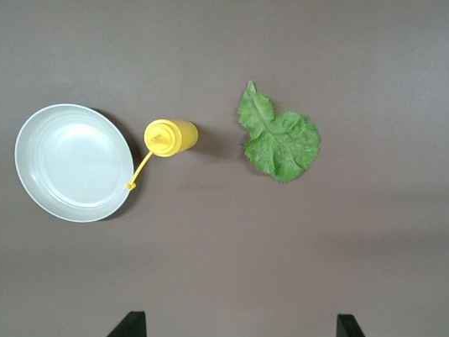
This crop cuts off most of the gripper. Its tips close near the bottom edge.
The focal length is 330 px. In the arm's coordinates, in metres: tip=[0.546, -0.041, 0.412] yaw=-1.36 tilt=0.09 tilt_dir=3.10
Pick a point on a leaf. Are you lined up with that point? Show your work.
Leaf: pixel (283, 146)
Going straight down, the gripper lands at: (262, 188)
Error right in the image ≈ 0.036 m
Error up in the image ≈ 0.072 m
Image right, in the arm's axes = (cos(yaw), sin(yaw)) = (cos(-1.36), sin(-1.36)) = (0.209, -0.978)
Image up, in the arm's axes = (-sin(yaw), cos(yaw)) = (0.978, 0.209)
Move = error right × image right + error up × image up = 0.036 × (0.209, -0.978) + 0.072 × (0.978, 0.209) = (0.078, -0.020) m
New position = tip + move = (0.546, -0.041) + (0.078, -0.020) = (0.624, -0.061) m
Length of the move = √(0.078² + (-0.020)²) = 0.081 m
Lined up (within 0.02 m)? 0.081 ≥ 0.02, so no
